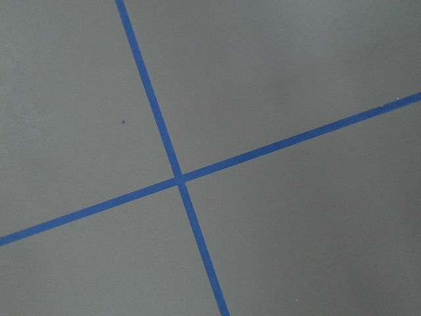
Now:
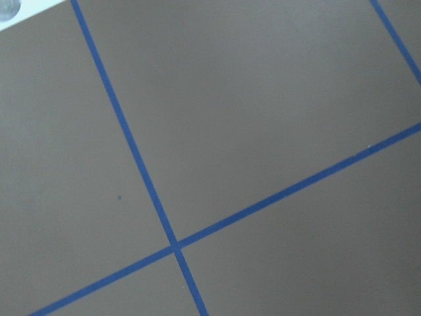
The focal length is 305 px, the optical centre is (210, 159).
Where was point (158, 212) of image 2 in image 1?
[164, 141]
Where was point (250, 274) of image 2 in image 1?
[255, 216]
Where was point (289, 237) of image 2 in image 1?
[301, 183]
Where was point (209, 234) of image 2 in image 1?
[217, 170]
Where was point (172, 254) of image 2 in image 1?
[176, 186]
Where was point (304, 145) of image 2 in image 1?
[330, 89]
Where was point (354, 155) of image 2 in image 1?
[382, 106]
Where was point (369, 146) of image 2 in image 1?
[399, 98]
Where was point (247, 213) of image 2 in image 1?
[260, 154]
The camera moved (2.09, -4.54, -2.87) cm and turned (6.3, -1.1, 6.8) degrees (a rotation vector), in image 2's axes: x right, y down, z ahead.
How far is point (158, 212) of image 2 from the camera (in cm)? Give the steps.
In image 1: (164, 141)
Lens distortion: small
With the camera's turn undone = (164, 141) rotated by (-6.3, 1.1, -6.8) degrees = (170, 180)
Parallax in y = 180 − 212 = -32 px
Pixels from centre = 180 − 159 = 21 px
Depth = (focal length × move down − pixels from centre × move ahead) / parallax = (305 × (-4.54) − 21 × (-2.87)) / (-32) = (-1384.7 − (-60.27)) / (-32) = -1324.43 / (-32) = 41.4 cm
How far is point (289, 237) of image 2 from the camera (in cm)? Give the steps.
In image 1: (301, 183)
Lens distortion: small
With the camera's turn undone = (301, 183) rotated by (-6.3, 1.1, -6.8) degrees = (313, 206)
Parallax in y = 206 − 237 = -31 px
Pixels from centre = 206 − 159 = 47 px
Depth = (focal length × move down − pixels from centre × move ahead) / parallax = (305 × (-4.54) − 47 × (-2.87)) / (-31) = (-1384.7 − (-134.89)) / (-31) = -1249.81 / (-31) = 40.3 cm
